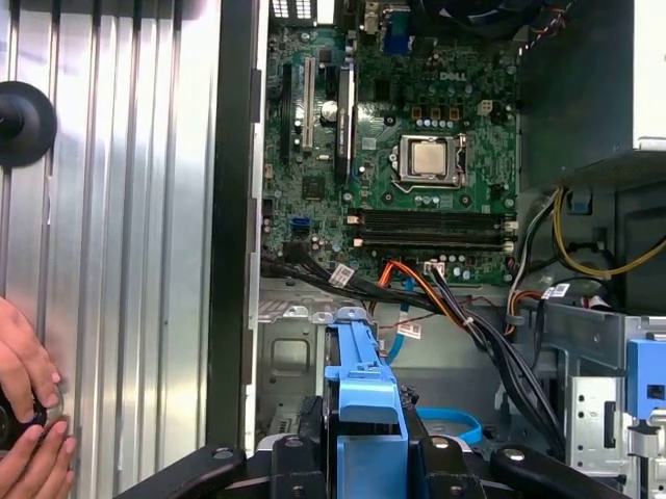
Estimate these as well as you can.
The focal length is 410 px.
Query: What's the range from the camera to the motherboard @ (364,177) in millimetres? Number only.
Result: 394
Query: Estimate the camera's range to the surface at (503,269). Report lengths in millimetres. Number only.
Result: 398
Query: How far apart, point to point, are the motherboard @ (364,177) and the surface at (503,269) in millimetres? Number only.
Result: 161
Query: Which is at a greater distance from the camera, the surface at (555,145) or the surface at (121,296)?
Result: surface at (121,296)
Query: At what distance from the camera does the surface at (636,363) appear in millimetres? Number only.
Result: 243
